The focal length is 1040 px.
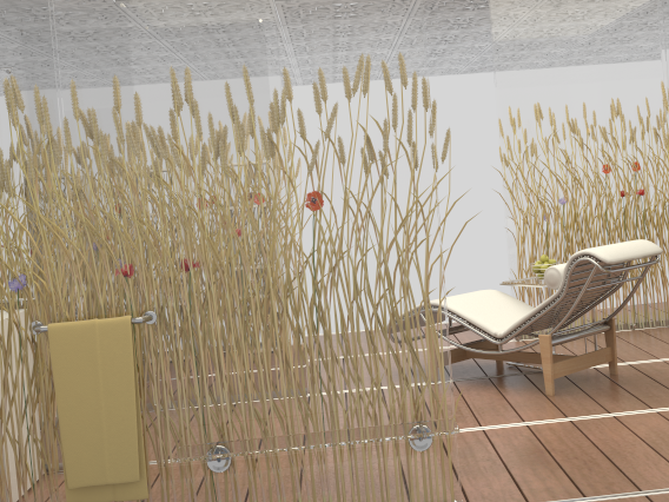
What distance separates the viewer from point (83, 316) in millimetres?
3816

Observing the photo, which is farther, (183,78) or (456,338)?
(456,338)

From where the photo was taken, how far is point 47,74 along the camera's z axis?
3761 mm

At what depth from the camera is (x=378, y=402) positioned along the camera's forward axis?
3.84 meters

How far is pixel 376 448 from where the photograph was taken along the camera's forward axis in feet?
12.6

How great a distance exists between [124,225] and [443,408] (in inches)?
52.2

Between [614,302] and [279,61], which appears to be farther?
[614,302]

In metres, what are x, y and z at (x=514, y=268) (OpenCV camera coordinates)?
(1.31, 0.13, 7.57)

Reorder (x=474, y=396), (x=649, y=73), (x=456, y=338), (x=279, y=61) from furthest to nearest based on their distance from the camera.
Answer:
(x=456, y=338) → (x=649, y=73) → (x=474, y=396) → (x=279, y=61)

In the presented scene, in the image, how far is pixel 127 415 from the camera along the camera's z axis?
12.3 feet

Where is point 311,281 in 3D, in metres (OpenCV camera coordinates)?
(-0.08, 0.11, 3.81)

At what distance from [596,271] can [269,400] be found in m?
2.59

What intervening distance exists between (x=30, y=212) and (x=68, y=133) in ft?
1.01

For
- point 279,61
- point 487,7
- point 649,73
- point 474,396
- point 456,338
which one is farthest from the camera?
point 487,7

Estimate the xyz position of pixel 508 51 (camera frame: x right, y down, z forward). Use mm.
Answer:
(1260, -1451, 7472)

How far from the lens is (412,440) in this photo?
12.6 feet

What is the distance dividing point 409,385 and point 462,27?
779 cm

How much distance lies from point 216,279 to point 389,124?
837mm

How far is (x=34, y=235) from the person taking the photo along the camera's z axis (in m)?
3.80

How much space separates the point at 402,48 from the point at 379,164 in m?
0.43

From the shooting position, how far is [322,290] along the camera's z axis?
3.81 metres

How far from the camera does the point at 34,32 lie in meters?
3.75

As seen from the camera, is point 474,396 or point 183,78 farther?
point 474,396
